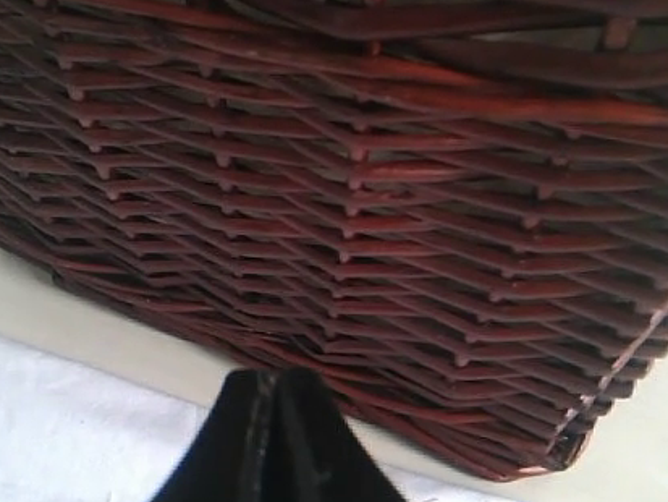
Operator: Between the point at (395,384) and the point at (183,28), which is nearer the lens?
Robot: The point at (183,28)
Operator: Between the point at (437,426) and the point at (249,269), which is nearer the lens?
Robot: The point at (249,269)
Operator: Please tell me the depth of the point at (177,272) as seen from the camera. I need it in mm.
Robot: 312 mm
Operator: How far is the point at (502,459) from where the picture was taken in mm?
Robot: 322 mm
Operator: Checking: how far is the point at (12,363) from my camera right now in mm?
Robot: 344 mm
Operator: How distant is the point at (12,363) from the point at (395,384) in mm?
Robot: 167 mm
